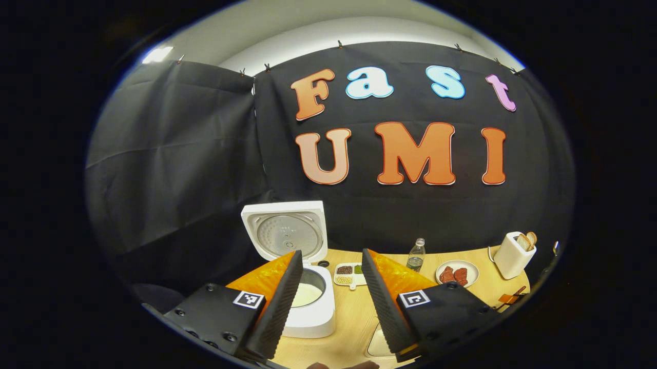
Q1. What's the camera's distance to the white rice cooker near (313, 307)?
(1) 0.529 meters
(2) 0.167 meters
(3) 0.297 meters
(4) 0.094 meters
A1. (3)

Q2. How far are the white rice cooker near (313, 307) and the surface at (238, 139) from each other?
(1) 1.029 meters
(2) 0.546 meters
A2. (1)

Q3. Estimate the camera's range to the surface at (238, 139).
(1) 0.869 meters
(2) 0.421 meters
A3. (1)

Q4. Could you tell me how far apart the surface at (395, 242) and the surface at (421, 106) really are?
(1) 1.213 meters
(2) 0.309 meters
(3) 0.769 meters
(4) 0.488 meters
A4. (3)

